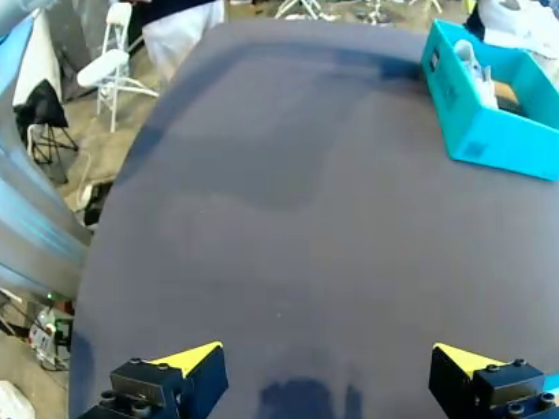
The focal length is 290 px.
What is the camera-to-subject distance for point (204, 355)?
9.2 cm

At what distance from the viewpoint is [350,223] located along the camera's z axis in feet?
1.370

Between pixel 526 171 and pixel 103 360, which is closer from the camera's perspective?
pixel 103 360

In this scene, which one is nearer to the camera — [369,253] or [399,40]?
[369,253]

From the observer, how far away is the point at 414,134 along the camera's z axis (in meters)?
0.500

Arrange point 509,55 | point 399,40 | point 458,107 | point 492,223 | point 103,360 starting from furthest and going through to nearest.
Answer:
point 399,40 > point 509,55 > point 458,107 > point 492,223 > point 103,360

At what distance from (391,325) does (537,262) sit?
1.011 feet

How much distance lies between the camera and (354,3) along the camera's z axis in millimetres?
2671

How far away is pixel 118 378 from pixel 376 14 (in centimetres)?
333.4

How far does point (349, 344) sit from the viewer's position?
0.331 metres

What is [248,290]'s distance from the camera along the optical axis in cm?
38.2

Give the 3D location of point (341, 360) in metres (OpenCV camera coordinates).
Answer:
(0.073, 0.191, 0.321)

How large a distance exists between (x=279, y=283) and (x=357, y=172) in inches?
8.73

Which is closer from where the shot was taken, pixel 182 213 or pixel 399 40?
pixel 182 213

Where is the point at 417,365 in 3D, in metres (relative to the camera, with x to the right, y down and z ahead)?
(0.175, 0.202, 0.303)

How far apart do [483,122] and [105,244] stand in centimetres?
66.9

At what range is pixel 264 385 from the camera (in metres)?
0.315

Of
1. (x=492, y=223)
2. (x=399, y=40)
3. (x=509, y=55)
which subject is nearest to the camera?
(x=492, y=223)

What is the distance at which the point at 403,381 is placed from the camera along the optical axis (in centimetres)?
29.5

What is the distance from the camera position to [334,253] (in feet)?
1.299

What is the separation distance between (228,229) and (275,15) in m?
2.921

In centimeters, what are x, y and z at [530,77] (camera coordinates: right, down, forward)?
(62.3, -38.4, 47.7)

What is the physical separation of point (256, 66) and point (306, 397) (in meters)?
0.694
